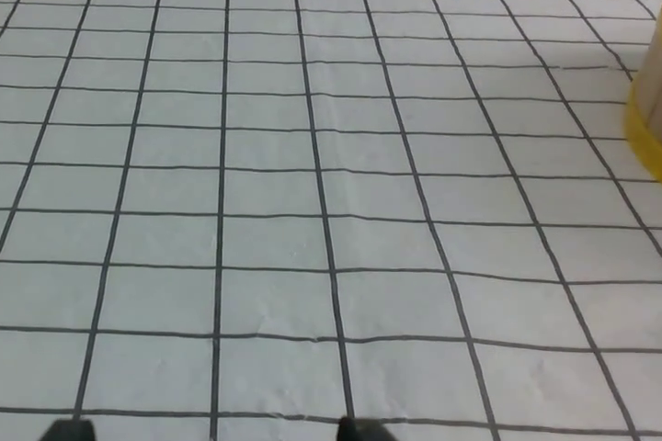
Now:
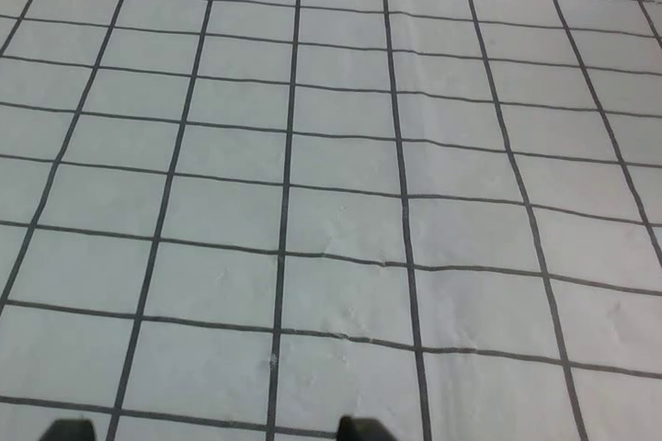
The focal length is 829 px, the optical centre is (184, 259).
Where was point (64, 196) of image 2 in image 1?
[2, 294]
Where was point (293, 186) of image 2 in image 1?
[226, 269]
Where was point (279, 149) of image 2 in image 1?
[210, 232]
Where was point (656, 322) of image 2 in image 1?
[577, 379]
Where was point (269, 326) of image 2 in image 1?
[207, 411]
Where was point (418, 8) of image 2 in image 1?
[338, 89]
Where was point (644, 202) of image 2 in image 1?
[559, 262]
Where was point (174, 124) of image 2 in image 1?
[108, 215]
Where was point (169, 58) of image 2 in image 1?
[102, 150]
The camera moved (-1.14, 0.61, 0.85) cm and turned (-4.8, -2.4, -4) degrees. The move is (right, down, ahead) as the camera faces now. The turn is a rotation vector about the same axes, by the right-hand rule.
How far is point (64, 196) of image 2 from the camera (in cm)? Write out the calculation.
Same point in image 1: (2, 294)
Lens distortion: small
With the camera's turn undone = (2, 294) rotated by (4.8, 2.4, 4) degrees = (38, 213)
Shift in x = 38 - 64 = -26 px
Pixels from centre = 38 - 184 = -146 px
Depth = (focal length * move right - pixels from centre * move ahead) / shift = (829 * (-1.14) - (-146) * 0.85) / (-26) = (-945.06 - (-124.1)) / (-26) = -820.96 / (-26) = 31.6 cm
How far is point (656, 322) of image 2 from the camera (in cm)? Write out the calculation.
Same point in image 1: (577, 379)
Lens distortion: small
With the camera's turn undone = (577, 379) rotated by (4.8, 2.4, 4) degrees = (609, 339)
Shift in x = 609 - 656 = -47 px
Pixels from centre = 609 - 184 = 425 px
Depth = (focal length * move right - pixels from centre * move ahead) / shift = (829 * (-1.14) - 425 * 0.85) / (-47) = (-945.06 - 361.25) / (-47) = -1306.31 / (-47) = 27.8 cm
